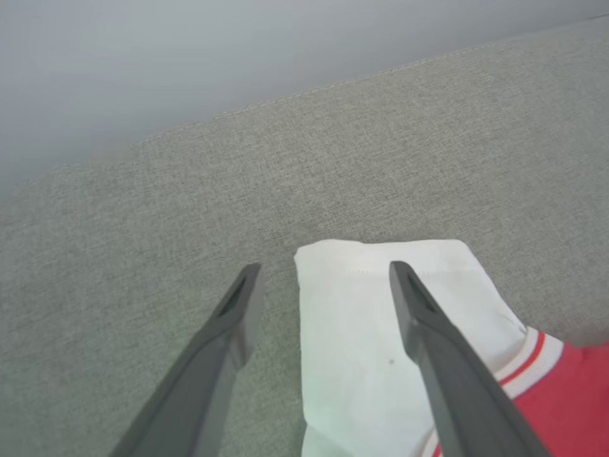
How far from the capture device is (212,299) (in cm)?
18.4

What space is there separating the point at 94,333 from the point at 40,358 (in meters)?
0.030

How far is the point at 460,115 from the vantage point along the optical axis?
0.230m

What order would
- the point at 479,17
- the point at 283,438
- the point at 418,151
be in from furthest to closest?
the point at 479,17 → the point at 418,151 → the point at 283,438

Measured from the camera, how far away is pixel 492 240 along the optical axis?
0.195 m

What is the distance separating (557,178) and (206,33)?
29.3 centimetres

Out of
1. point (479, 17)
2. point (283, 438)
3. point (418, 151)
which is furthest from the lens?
point (479, 17)

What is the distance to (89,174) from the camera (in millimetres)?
212

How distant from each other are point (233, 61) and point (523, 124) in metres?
0.252

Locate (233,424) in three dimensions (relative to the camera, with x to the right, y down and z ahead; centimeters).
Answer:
(-3.6, 10.1, 16.5)

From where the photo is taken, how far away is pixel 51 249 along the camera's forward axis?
0.195 meters

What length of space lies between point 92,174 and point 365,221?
0.180 metres

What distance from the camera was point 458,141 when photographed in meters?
0.220

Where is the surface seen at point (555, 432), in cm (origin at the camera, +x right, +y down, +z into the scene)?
(13.5, 11.1, 15.4)

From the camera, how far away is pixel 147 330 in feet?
0.591

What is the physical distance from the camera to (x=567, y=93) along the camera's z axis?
242 mm

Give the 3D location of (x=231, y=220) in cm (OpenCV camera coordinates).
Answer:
(-4.5, -0.5, 20.0)

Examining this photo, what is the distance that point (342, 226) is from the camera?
197 mm

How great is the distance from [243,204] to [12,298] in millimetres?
140

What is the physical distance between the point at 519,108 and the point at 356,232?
0.177m

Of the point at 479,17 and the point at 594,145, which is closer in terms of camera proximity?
the point at 594,145

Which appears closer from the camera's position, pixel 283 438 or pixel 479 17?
pixel 283 438
